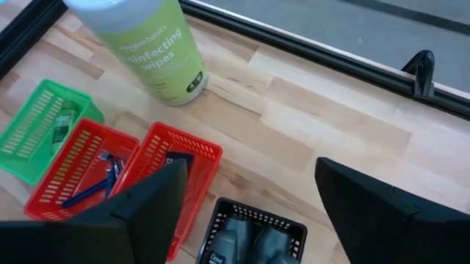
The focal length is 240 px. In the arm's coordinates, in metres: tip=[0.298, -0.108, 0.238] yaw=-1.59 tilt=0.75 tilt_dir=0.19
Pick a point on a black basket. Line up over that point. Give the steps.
Black basket: at (229, 207)
Where the gripper would land: (275, 206)
Error right in the image ≈ -0.058 m
Error up in the image ≈ -0.004 m
Image right, in the arm's axes = (cos(yaw), sin(yaw)) = (cos(-1.59), sin(-1.59)) = (-0.019, -1.000)
Image up, in the arm's axes = (-sin(yaw), cos(yaw)) = (1.000, -0.019)
Move = error right · image right + error up · image up = -0.058 · (-0.019, -1.000) + (-0.004) · (1.000, -0.019) = (-0.003, 0.058) m
Goal = tip + move = (0.298, -0.108) + (-0.003, 0.058) = (0.295, -0.050) m
Distance to move = √((-0.003)² + 0.058²) = 0.058 m
Lined up before moving (within 0.02 m)? 0.058 ≥ 0.02, so no
